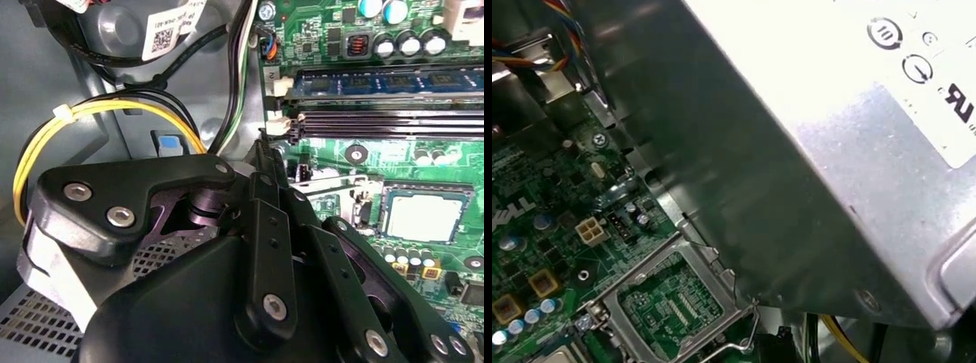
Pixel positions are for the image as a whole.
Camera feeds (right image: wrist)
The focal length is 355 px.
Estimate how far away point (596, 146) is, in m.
0.188
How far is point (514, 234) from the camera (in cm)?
17.1
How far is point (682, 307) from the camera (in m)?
0.178
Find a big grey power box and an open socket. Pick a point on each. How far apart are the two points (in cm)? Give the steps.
Big grey power box: pixel (845, 160), depth ≈ 5.3 cm
Open socket: pixel (668, 307), depth ≈ 17.7 cm
Offset across the image ≈ 8.1 cm
Depth offset = 17.7 - 5.3 = 12.4 cm
Distance = √(offset across the image² + depth offset²) = √(8.1² + 12.4²) = 14.8 cm
